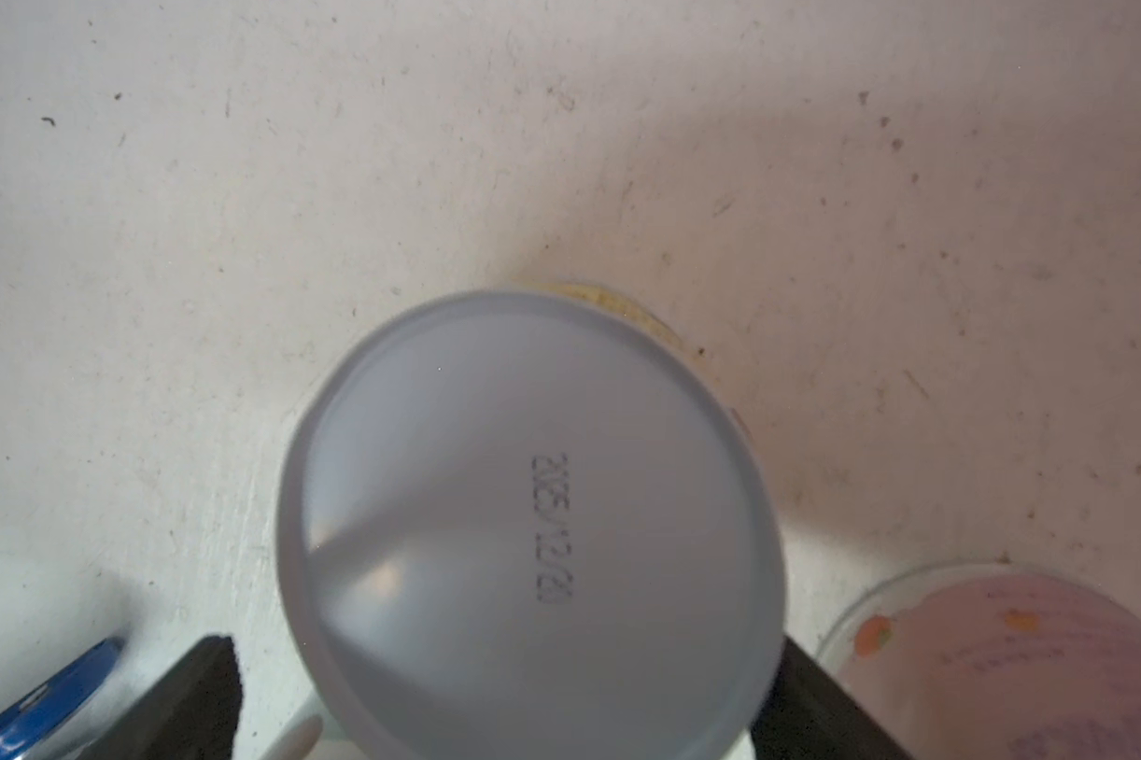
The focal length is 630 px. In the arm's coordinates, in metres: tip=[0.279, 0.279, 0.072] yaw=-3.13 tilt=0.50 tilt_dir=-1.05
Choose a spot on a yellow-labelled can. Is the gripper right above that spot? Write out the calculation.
Yellow-labelled can: at (532, 558)
Spot straight below the gripper: (485, 664)
Gap right in the picture ≈ 0.007 m
Gap up in the picture ≈ 0.017 m
Picture right, in the arm's axes = (cos(yaw), sin(yaw)) = (cos(-3.13), sin(-3.13)) = (-1.000, -0.012)
Picture up, in the arm's axes = (-sin(yaw), cos(yaw)) = (0.012, -1.000)
Move = gap right * picture right + gap up * picture up = 0.007 * (-1.000, -0.012) + 0.017 * (0.012, -1.000) = (-0.007, -0.017) m
Goal = tip + move = (0.279, 0.279) + (-0.007, -0.017) = (0.272, 0.262) m
Distance to move = sqrt((-0.007)^2 + (-0.017)^2) = 0.018 m
Lined up (within 0.02 m)? 0.018 < 0.02, so yes
